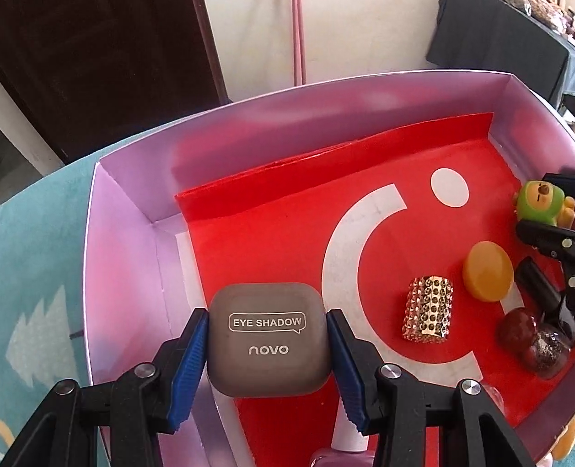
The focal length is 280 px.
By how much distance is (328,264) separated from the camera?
15.6 centimetres

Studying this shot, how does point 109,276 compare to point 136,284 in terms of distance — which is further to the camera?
point 136,284

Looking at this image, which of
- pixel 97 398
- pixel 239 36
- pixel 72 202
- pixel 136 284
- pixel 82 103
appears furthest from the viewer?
pixel 239 36

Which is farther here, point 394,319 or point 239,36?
point 239,36

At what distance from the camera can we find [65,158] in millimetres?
926

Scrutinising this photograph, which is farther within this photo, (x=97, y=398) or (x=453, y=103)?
(x=453, y=103)

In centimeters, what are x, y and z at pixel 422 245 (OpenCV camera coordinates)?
(8.3, 0.7, 15.9)

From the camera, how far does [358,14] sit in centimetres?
88.5

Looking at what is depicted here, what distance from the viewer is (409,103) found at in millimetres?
154

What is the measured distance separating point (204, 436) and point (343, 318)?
9.7cm

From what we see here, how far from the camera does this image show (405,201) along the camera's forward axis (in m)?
0.17

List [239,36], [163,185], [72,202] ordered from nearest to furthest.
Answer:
[163,185] < [72,202] < [239,36]

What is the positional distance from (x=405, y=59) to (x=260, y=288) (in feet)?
4.97

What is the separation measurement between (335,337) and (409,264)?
0.08m

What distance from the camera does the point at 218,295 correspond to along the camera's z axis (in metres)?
0.11

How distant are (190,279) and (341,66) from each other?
1.29 m

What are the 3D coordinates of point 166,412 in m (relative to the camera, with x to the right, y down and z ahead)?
(-0.030, 0.046, 0.057)

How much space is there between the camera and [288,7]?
80.8 centimetres

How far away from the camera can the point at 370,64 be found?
3.738 feet

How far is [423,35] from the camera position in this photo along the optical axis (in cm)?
102.5

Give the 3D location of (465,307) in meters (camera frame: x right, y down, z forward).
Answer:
(0.107, 0.042, 0.140)

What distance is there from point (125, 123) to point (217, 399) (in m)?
1.01

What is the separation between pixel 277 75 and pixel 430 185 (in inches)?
44.53
